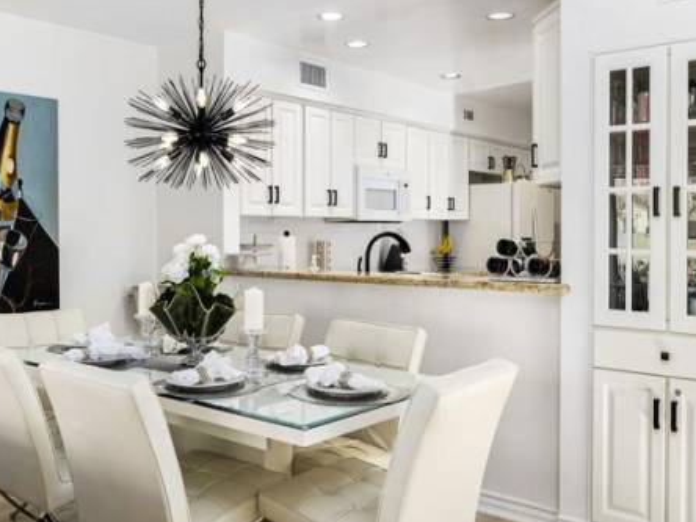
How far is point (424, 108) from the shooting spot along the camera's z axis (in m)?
6.34

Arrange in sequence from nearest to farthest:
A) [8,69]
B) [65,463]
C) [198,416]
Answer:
[198,416] → [65,463] → [8,69]

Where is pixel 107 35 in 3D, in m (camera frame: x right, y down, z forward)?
(-1.52, -1.42, 4.70)

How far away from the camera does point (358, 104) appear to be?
5613mm

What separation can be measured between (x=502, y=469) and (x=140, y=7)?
3082 millimetres

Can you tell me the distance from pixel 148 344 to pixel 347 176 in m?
2.76

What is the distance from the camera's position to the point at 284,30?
15.1 feet

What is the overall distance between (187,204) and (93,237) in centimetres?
62

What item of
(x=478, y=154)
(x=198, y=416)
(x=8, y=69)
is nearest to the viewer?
(x=198, y=416)

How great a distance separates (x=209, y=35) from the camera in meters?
4.62

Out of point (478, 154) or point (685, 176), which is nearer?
point (685, 176)

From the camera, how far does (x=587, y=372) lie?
3253 millimetres

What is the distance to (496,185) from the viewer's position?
275 inches

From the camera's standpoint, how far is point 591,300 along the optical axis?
3.23 metres

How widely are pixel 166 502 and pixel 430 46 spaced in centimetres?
381

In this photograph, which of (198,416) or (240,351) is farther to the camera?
(240,351)

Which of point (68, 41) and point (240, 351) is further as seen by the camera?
point (68, 41)

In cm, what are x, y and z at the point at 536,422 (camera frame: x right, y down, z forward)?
(85, 73, 346)

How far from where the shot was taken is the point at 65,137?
4.52 metres

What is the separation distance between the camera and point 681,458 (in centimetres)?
301

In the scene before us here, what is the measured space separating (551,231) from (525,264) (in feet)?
10.1

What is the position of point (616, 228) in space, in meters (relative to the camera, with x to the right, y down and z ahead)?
(1.10, -0.14, 3.17)

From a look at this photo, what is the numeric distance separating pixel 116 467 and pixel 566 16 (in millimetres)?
2562
